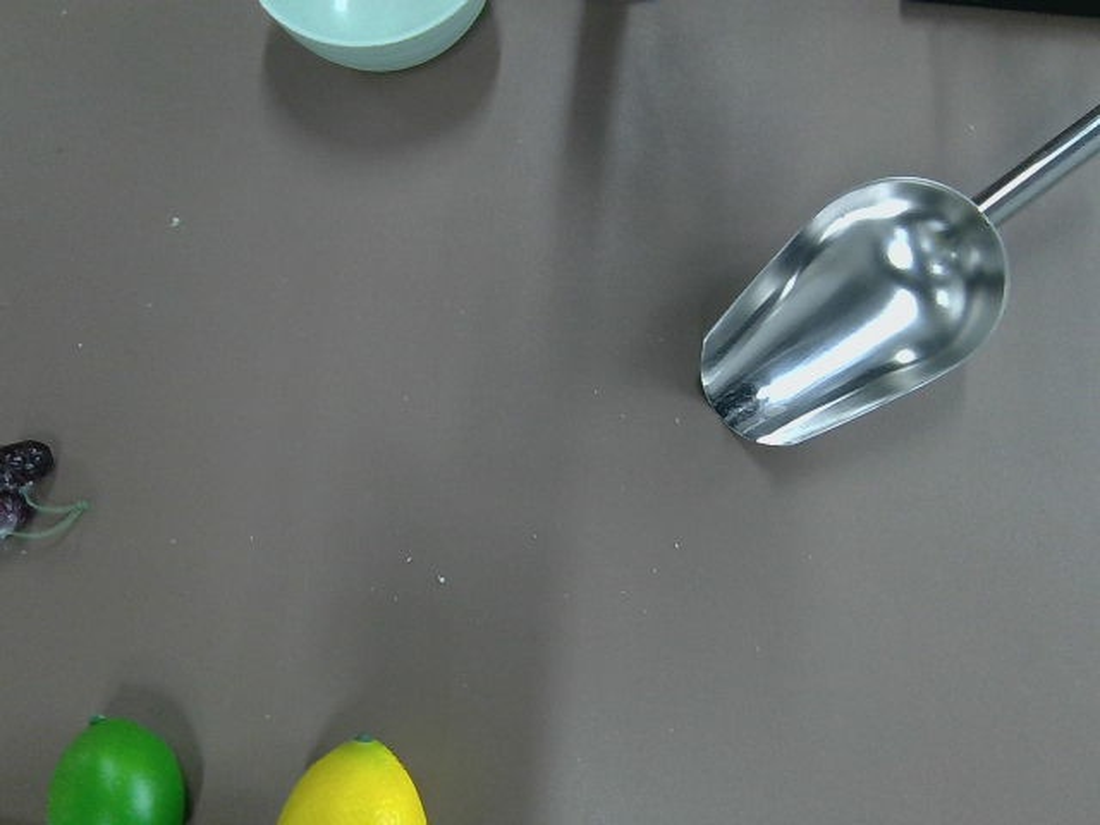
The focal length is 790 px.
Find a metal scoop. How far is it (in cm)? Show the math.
Position in the image: (887, 291)
Edges: (869, 184), (958, 363)
Apparent size = √((958 − 869)² + (363 − 184)²) = 200 px
Actual size ≈ 9.4 cm
Depth = focal length × actual size ÷ apparent size = 790 × 9.4 ÷ 200 = 37.1 cm
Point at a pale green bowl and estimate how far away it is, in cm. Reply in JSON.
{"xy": [353, 43], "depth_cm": 39.5}
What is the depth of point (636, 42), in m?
0.443
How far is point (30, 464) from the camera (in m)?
0.402
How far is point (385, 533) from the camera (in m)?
0.403
